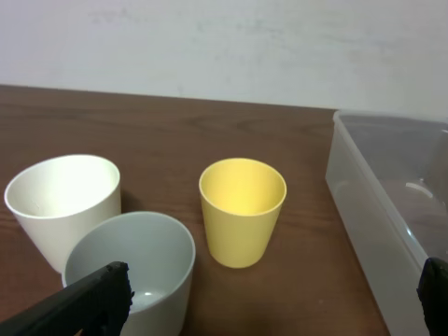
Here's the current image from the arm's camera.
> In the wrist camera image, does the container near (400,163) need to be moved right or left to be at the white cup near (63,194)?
Left
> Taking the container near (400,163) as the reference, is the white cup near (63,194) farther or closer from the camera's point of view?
Closer
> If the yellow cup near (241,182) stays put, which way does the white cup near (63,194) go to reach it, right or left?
Right
